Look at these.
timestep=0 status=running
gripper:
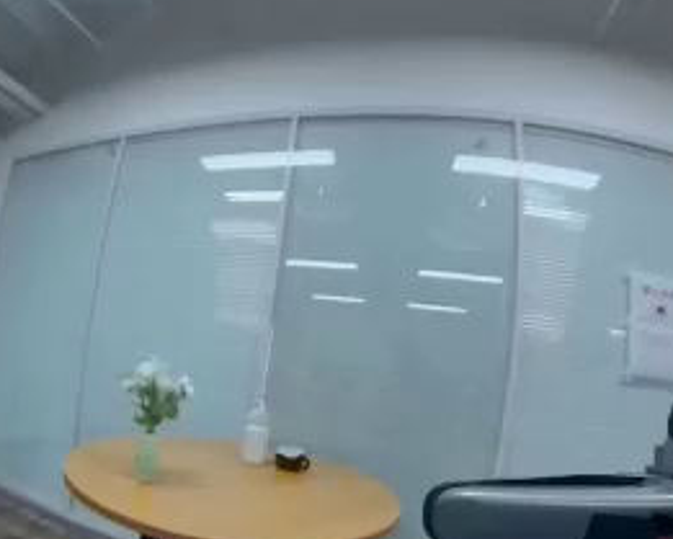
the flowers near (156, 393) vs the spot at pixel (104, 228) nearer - the flowers near (156, 393)
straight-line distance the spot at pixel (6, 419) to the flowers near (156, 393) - 6.4 feet
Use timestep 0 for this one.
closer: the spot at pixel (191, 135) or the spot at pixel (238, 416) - the spot at pixel (238, 416)
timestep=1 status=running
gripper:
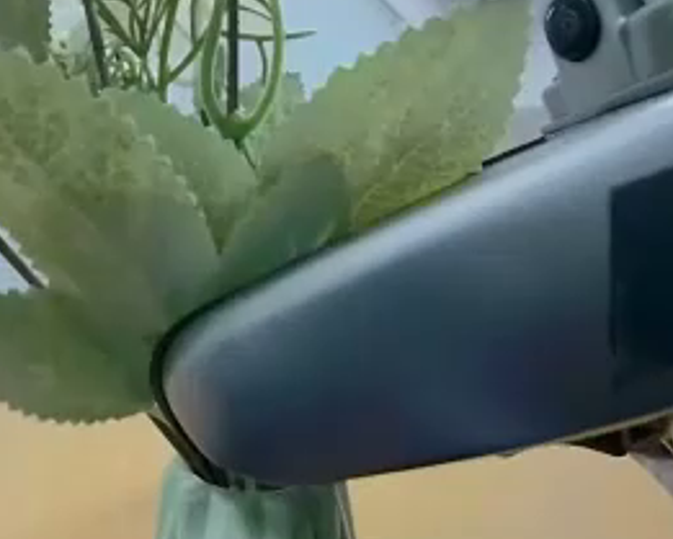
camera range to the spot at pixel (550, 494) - 0.9 feet
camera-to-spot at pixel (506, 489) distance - 0.9 feet
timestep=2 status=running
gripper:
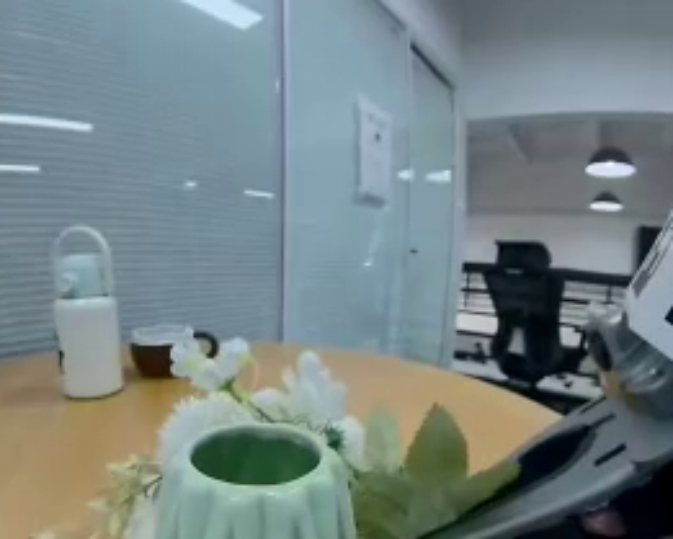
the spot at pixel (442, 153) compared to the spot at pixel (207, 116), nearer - the spot at pixel (207, 116)
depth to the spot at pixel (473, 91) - 10.1 feet
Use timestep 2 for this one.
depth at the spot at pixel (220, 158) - 3.9 feet
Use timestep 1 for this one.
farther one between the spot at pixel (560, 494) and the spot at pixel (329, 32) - the spot at pixel (329, 32)
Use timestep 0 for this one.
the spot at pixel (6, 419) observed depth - 5.7 feet
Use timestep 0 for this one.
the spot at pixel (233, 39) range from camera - 7.4 feet
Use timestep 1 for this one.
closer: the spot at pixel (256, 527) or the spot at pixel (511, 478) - the spot at pixel (256, 527)
